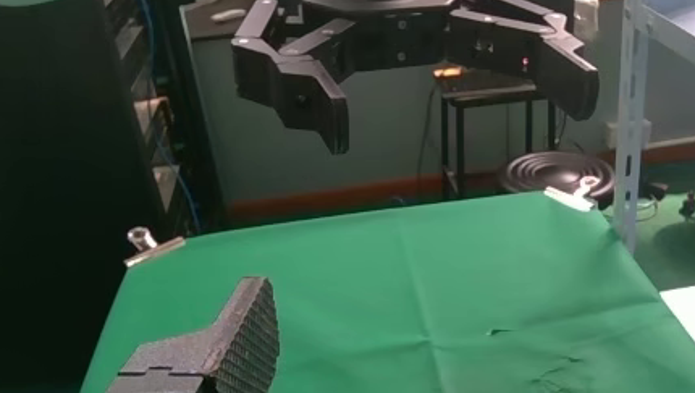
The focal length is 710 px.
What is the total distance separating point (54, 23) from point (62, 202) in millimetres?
420

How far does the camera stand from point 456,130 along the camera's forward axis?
2.20 m

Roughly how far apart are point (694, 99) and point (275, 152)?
1.55 metres

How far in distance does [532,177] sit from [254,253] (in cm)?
117.6

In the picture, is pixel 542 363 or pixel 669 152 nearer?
pixel 542 363

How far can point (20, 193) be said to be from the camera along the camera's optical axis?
177.8 centimetres

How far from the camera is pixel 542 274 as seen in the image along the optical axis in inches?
29.49

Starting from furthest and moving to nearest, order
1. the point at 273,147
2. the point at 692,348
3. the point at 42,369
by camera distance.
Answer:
1. the point at 273,147
2. the point at 42,369
3. the point at 692,348

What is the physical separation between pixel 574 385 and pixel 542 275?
0.577 ft

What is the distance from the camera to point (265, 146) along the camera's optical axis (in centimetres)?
250.0

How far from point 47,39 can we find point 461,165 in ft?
3.99

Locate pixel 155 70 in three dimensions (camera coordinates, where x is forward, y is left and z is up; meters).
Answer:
(2.240, 0.554, 0.367)

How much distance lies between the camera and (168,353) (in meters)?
0.12

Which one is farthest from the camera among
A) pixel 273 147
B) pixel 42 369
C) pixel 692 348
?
pixel 273 147

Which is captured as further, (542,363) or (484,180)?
(484,180)

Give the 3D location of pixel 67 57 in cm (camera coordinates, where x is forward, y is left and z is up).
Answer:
(166.1, 59.4, 29.5)

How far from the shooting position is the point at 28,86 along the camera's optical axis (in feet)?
5.51

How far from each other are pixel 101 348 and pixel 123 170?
1.10 metres

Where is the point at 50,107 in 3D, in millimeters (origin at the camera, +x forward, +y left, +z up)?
(1701, 645, 191)

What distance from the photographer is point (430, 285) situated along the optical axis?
2.494 ft

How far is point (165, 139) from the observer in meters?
2.22

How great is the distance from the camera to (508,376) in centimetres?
61.7
